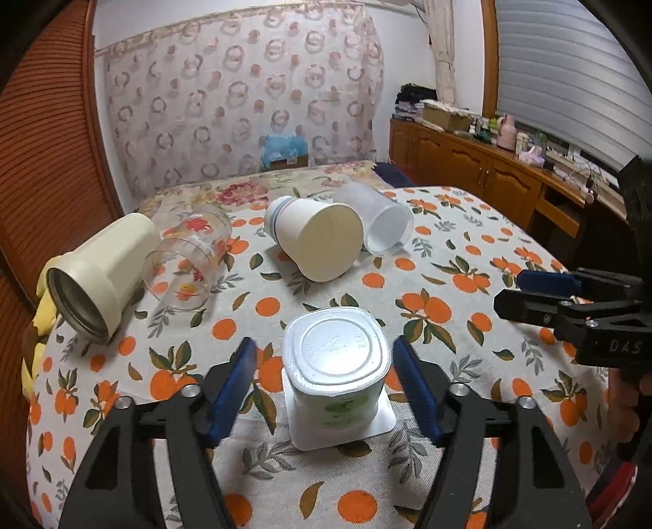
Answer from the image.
Q1. For the log: distance between the paper cup at <318, 240> and the surface at <309, 181>?
A1. 109.6 cm

Q2. Could you tell me how far apart the cabinet at <489, 183> and the frosted plastic cup at <379, 224> really are?
A2. 138.8 cm

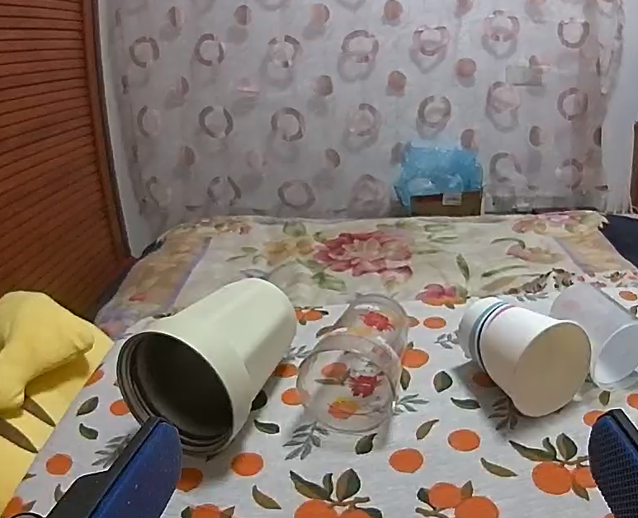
Q3. For the log: distance between the white paper cup at <526, 353> and the cream tumbler at <210, 362>?
A3. 19.4 cm

Q4. Could you tell me how far apart the surface at <557, 22> and the surface at <164, 265> really are?
A4. 188.8 cm

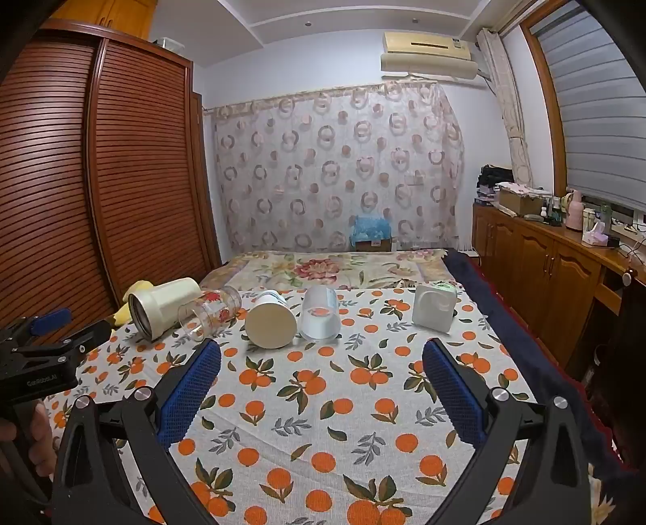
Q5. For the log: distance between the surface at <381, 185> and the surface at <360, 177>?
A5. 19.8 cm

Q6. Could you tell me how far apart the surface at <453, 381> and the surface at <162, 395> really are?
A6. 10.3 cm

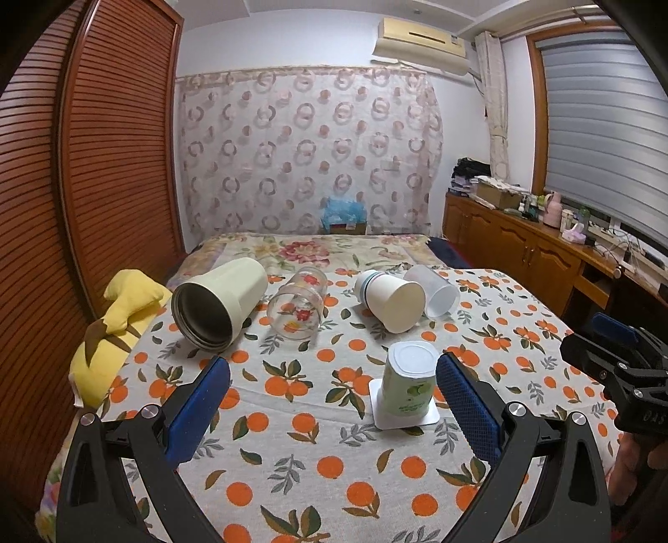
Q7. For the log: distance between the yellow cushion at <125, 336> and the flowered bedspread at <317, 249>?
A7. 105.5 cm

Q8. Could you tell me how far apart the orange-print cloth at <317, 443> and the surface at <406, 418> really are?
A8. 8.5 cm

